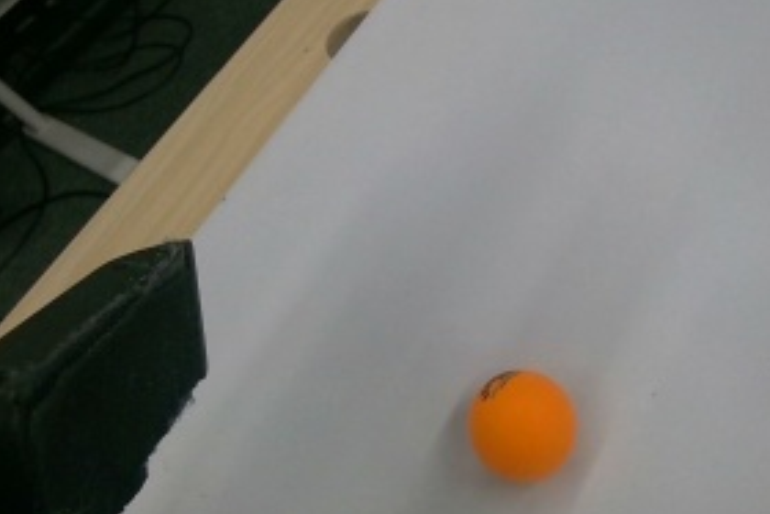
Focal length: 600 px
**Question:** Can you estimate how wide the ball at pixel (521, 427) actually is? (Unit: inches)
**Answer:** around 1.5 inches

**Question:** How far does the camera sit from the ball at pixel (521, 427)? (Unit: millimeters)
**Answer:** around 211 millimeters

